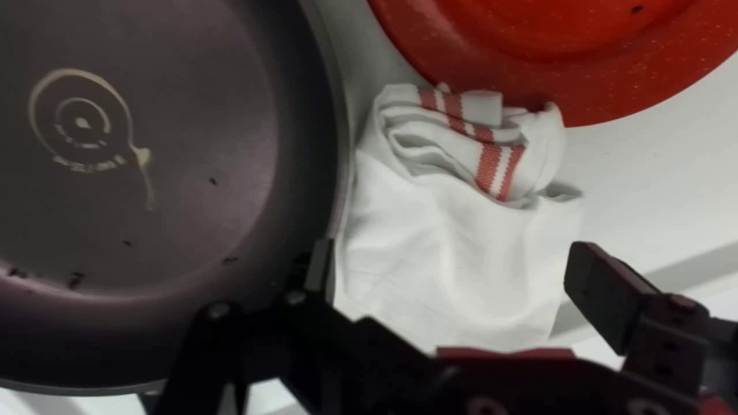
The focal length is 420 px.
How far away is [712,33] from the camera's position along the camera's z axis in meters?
0.247

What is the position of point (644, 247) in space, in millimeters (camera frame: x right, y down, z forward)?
(209, 29, 322)

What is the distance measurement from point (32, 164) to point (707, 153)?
44.4cm

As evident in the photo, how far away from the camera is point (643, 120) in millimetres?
280

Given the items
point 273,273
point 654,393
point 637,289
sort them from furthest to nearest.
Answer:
point 273,273 > point 637,289 > point 654,393

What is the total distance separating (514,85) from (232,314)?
0.218m

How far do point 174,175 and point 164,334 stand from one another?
11.0 centimetres

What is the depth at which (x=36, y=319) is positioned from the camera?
294 mm

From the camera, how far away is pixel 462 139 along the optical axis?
246 mm

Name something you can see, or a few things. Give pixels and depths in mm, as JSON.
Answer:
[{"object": "red plate", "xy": [553, 69], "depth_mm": 255}]

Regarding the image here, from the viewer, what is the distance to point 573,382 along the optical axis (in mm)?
90

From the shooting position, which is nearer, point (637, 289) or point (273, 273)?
point (637, 289)

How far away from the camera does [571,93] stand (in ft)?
0.845

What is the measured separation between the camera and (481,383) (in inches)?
3.13

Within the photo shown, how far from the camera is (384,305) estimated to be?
1.038ft

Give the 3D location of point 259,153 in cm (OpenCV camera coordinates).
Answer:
(-6.9, -3.5, 26.5)

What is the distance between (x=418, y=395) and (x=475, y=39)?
0.723 feet

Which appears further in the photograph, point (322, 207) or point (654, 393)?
point (322, 207)
